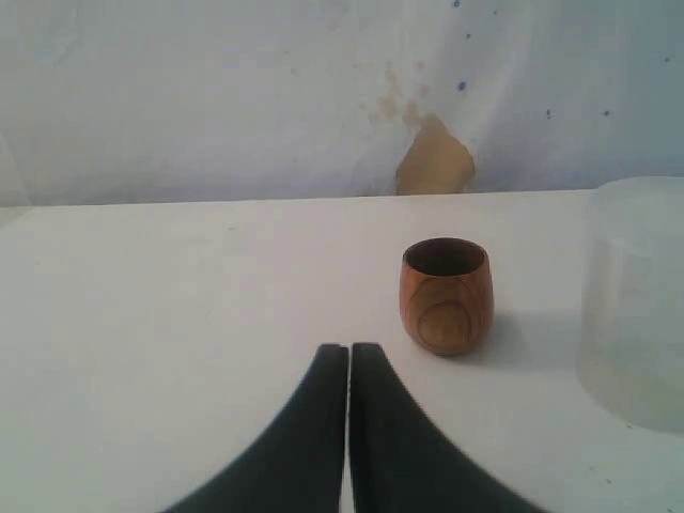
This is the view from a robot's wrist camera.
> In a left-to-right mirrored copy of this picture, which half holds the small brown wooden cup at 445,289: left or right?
left
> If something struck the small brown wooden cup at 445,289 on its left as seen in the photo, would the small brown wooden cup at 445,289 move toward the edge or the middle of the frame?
the edge
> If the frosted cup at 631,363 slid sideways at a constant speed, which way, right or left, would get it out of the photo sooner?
right
